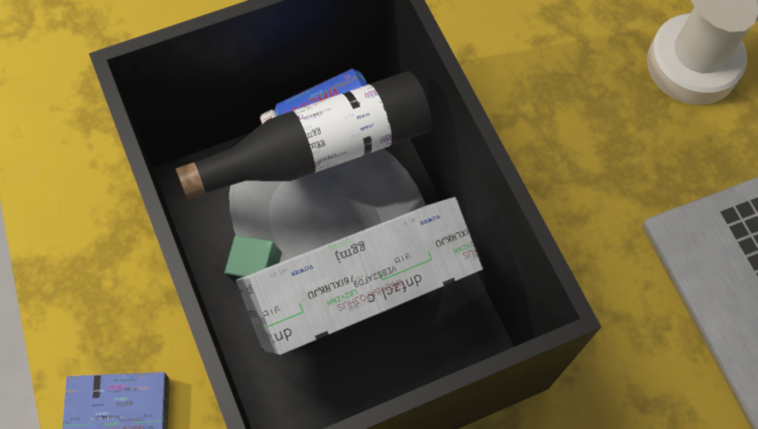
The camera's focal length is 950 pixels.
distance from camera to the block at pixel (x=250, y=256): 859 mm
point (x=183, y=237) z-depth: 1008 mm
the box at pixel (x=358, y=276) camera range: 803 mm
measured distance point (x=452, y=289) to point (x=304, y=237): 166 mm
